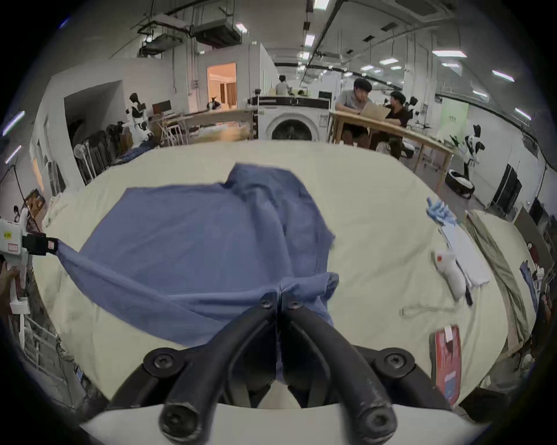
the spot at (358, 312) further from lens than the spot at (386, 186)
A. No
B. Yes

A

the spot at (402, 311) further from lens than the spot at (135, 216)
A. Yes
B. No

B

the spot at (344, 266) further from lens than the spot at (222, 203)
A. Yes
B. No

B

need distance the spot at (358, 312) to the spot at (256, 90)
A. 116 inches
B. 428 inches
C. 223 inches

A

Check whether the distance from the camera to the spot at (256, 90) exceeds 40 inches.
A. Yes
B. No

A

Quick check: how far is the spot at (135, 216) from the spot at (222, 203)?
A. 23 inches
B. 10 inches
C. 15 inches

B

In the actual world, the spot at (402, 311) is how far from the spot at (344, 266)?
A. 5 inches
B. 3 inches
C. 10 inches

A

